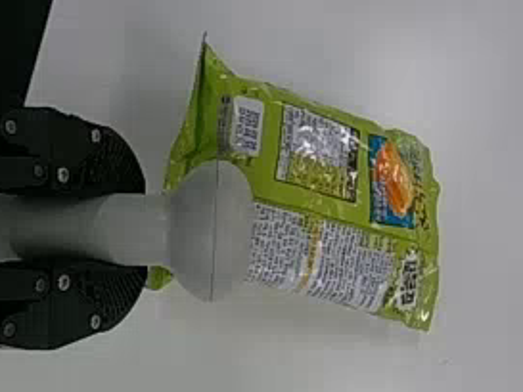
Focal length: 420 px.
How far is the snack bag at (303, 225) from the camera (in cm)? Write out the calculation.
Actual span: about 13.6 cm
Endpoints: (285, 289), (338, 111)
Apparent span = sqrt((338 - 285)^2 + (289 - 111)^2) = 186 px
Distance = focal length * actual span / apparent span = 420 * 13.6 / 186 = 30.7 cm
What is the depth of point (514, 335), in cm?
43.1
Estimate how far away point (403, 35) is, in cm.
41.5
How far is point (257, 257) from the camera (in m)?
0.27
